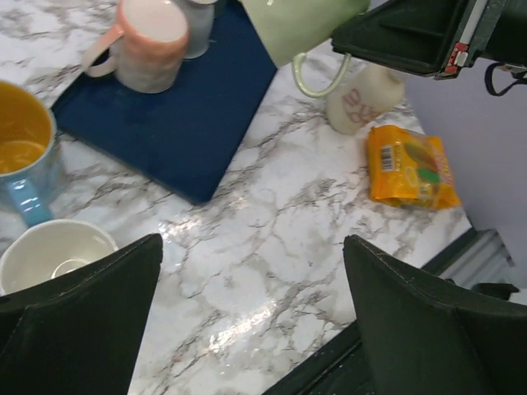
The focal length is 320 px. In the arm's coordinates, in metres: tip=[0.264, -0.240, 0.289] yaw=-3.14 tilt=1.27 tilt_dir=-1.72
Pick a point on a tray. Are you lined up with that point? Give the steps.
Tray: at (179, 135)
Going straight down, the gripper lands at: (156, 290)
Gap right in the image ~ 0.005 m
Gap up in the image ~ 0.205 m
Image right, in the arm's axes = (cos(yaw), sin(yaw)) = (cos(-3.14), sin(-3.14)) = (-1.000, -0.002)
Image up, in the arm's axes = (-sin(yaw), cos(yaw)) = (0.002, -1.000)
Move = gap right * image right + gap up * image up = 0.005 * (-1.000, -0.002) + 0.205 * (0.002, -1.000) = (-0.005, -0.205) m
New position = tip + move = (0.264, -0.240) + (-0.005, -0.205) = (0.259, -0.445) m
Distance to move = sqrt((-0.005)**2 + (-0.205)**2) = 0.205 m
Lined up (within 0.02 m)? 0.205 >= 0.02, so no
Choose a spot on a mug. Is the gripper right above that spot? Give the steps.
Mug: at (151, 28)
Going straight down, the gripper lands at: (156, 290)
Gap right in the image ~ -0.056 m
Gap up in the image ~ 0.277 m
Image right, in the arm's axes = (cos(yaw), sin(yaw)) = (cos(-3.14), sin(-3.14)) = (-1.000, -0.002)
Image up, in the arm's axes = (-sin(yaw), cos(yaw)) = (0.002, -1.000)
Move = gap right * image right + gap up * image up = -0.056 * (-1.000, -0.002) + 0.277 * (0.002, -1.000) = (0.057, -0.277) m
New position = tip + move = (0.264, -0.240) + (0.057, -0.277) = (0.321, -0.517) m
Distance to move = sqrt(0.057**2 + (-0.277)**2) = 0.283 m
Lined up (within 0.02 m)? 0.283 >= 0.02, so no
